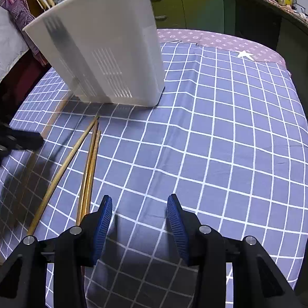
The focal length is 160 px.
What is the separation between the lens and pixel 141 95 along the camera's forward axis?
184 mm

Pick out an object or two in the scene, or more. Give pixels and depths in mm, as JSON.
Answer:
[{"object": "table", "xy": [230, 146], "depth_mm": 162}]

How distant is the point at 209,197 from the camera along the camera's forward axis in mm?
144

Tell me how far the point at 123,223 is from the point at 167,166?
7.3 centimetres

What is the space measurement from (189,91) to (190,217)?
167mm

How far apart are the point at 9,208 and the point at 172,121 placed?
0.949 ft

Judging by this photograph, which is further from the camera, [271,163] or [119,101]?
[119,101]

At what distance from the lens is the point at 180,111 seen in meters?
0.19

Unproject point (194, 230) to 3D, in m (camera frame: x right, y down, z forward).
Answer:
(0.024, 0.042, 0.080)

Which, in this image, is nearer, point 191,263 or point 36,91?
point 191,263

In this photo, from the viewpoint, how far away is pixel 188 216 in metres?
0.09

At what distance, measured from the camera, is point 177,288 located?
109mm

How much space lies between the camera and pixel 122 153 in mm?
180

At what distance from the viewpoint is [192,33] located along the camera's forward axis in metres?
0.29

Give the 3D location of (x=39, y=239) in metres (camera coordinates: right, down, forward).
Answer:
(-0.146, 0.111, 0.146)

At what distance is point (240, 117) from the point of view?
0.575ft

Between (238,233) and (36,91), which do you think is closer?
(238,233)

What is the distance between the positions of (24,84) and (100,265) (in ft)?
4.74
